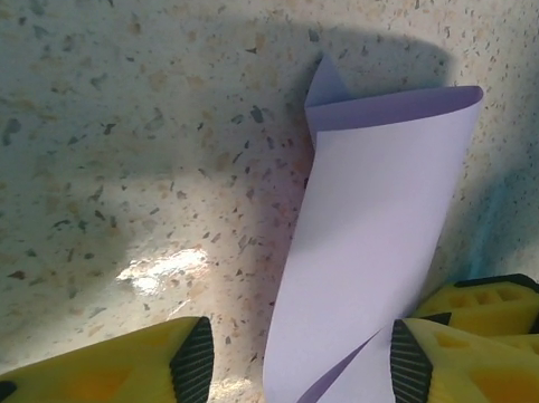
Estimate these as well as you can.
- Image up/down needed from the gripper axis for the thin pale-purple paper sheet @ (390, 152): Up.
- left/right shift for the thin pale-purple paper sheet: Right: 1.0 inches.
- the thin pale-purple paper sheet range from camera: 5.0 inches.
